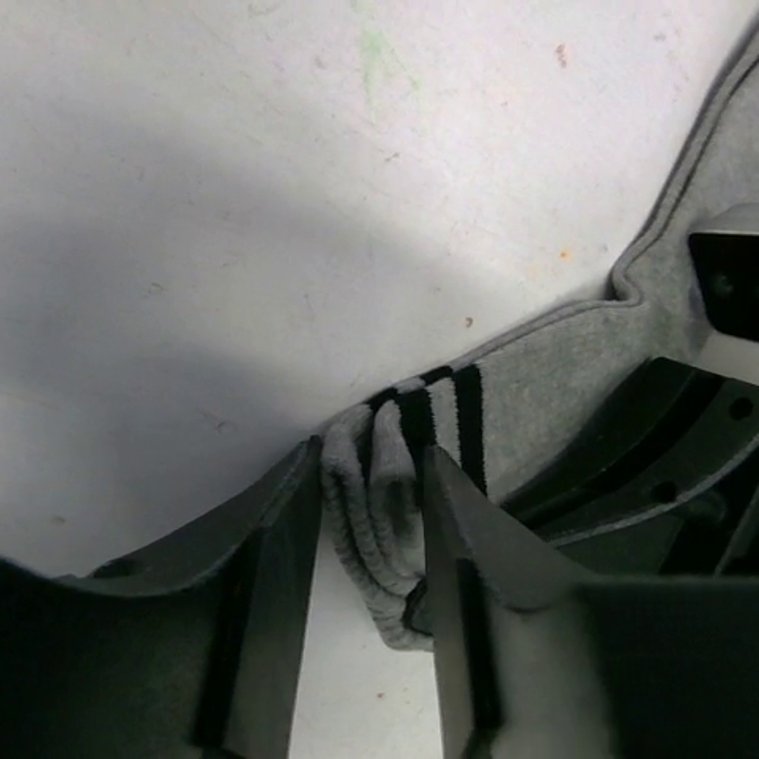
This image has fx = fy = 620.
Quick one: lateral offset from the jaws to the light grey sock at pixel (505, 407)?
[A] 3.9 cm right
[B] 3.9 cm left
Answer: A
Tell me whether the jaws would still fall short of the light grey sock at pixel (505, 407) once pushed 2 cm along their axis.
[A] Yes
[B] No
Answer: A
